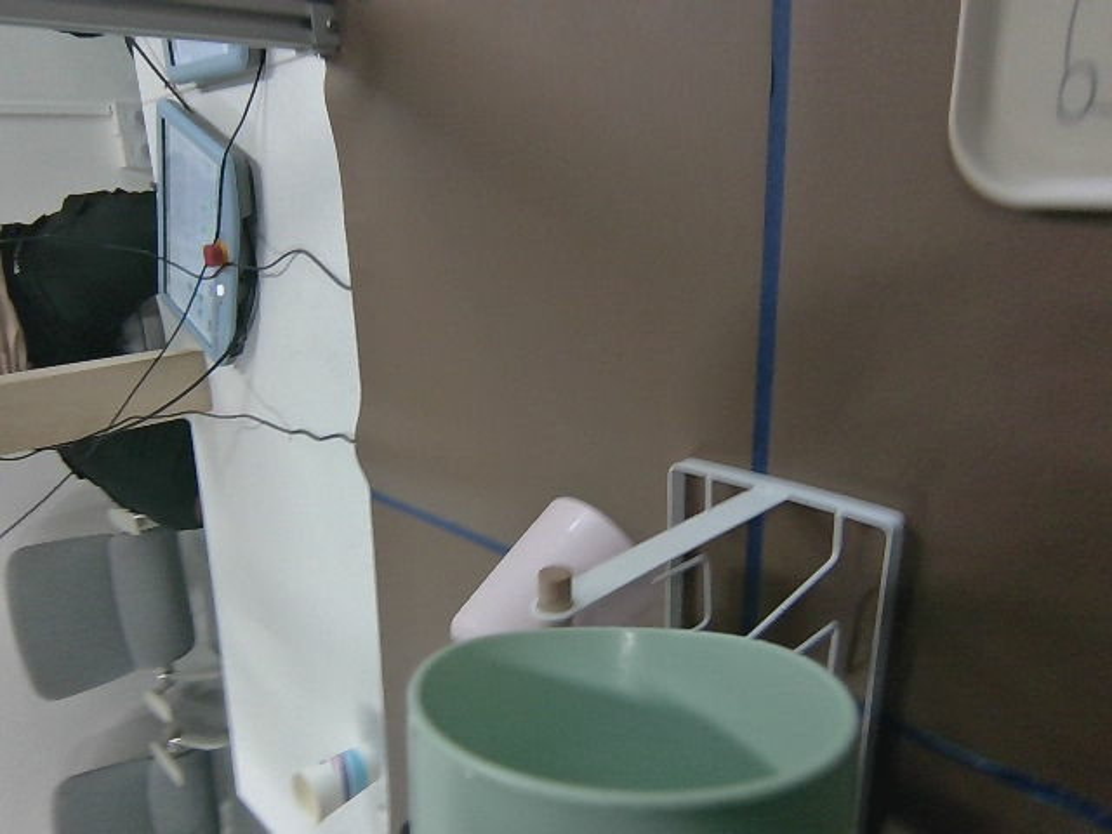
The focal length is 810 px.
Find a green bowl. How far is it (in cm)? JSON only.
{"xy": [553, 730], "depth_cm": 17.8}
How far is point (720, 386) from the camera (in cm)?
45.0
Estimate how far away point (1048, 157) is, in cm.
31.5
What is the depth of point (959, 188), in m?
0.342
